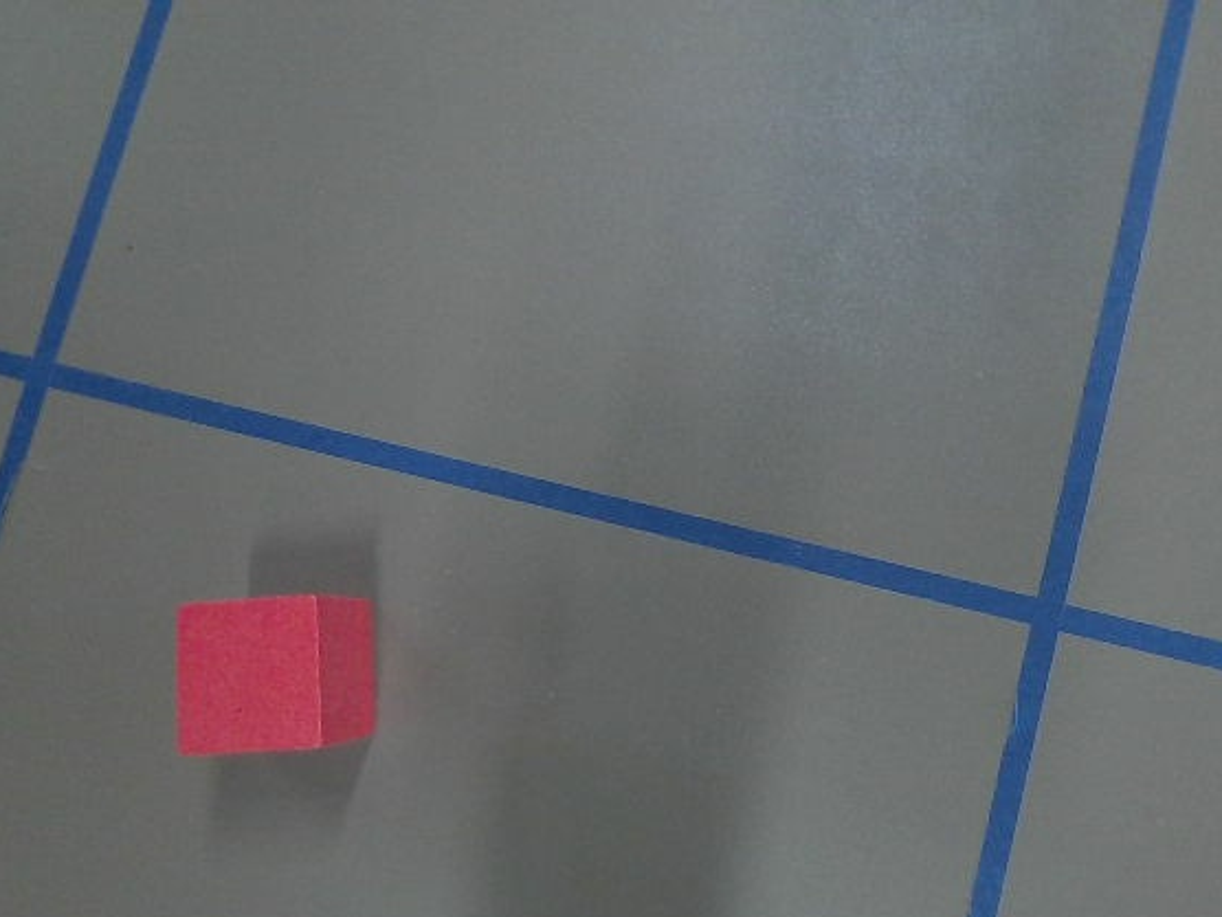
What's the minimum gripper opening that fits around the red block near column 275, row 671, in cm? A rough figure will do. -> 7 cm
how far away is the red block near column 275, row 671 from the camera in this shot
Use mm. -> 334 mm
